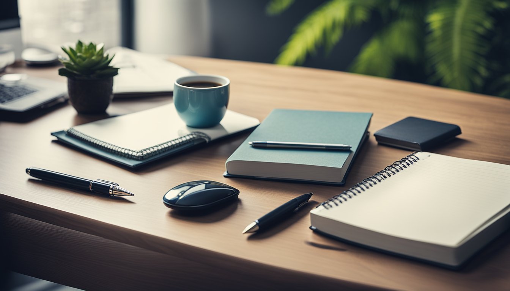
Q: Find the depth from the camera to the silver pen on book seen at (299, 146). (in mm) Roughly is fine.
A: 846
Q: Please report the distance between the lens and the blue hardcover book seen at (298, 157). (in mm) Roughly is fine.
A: 818
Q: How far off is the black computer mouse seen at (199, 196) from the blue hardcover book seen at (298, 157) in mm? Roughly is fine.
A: 144
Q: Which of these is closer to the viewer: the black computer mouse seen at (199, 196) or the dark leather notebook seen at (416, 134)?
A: black computer mouse
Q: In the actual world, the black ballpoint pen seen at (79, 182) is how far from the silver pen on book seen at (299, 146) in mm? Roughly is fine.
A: 266
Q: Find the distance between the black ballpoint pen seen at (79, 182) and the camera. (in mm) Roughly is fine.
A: 780
